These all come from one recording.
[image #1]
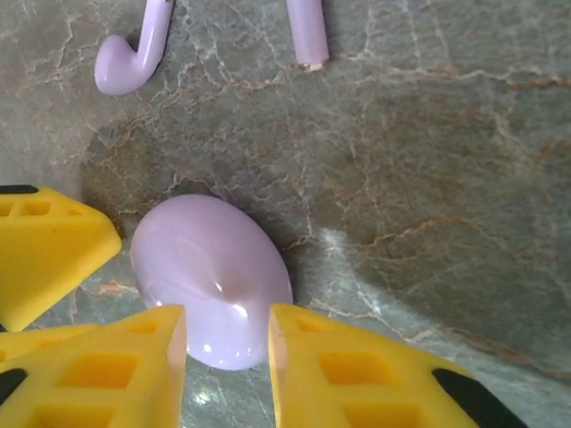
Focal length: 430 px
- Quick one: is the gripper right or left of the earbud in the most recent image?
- right
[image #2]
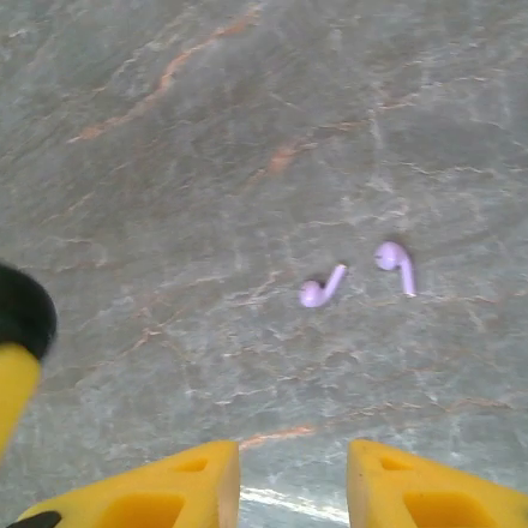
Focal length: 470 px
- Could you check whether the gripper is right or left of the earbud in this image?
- left
